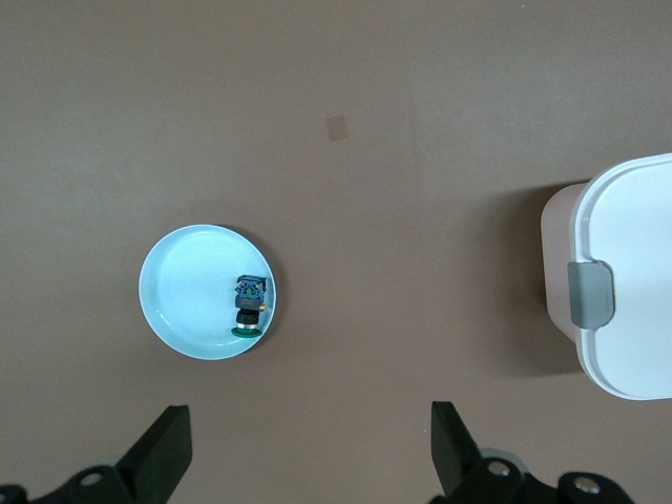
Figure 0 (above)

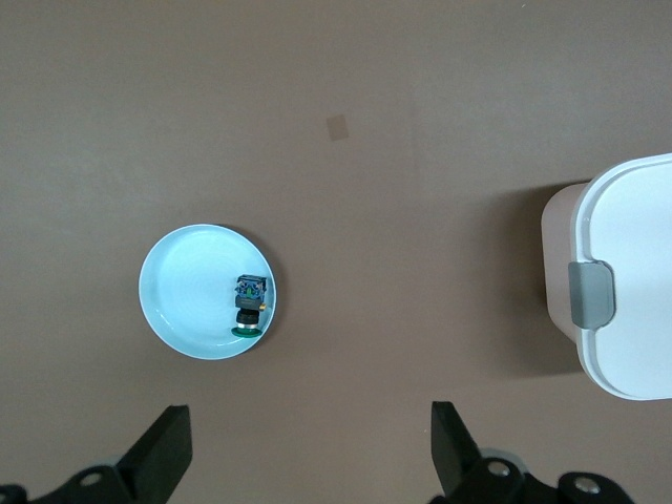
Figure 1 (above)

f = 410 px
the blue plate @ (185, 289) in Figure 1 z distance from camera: 553 mm
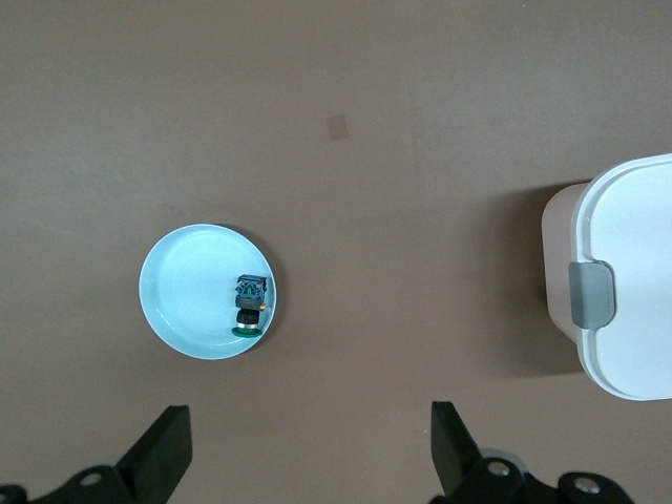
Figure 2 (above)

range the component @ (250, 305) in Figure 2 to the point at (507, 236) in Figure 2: 344 mm
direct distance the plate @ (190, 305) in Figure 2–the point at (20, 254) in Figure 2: 248 mm
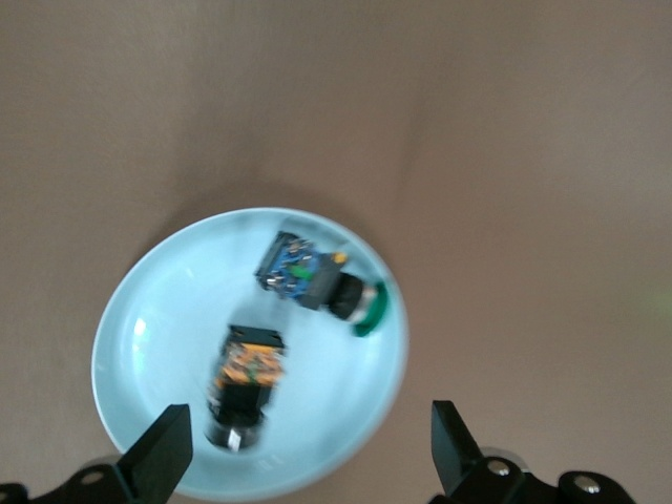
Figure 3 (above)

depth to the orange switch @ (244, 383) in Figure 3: 240 mm
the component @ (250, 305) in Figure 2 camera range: 525 mm
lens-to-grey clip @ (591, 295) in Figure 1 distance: 379 mm
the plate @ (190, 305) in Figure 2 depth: 556 mm
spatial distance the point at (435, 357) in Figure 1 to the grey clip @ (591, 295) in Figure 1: 229 mm
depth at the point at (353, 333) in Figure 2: 555 mm
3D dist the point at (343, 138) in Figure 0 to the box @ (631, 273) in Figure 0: 344 mm
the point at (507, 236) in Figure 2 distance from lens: 525 mm
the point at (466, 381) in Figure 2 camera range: 558 mm
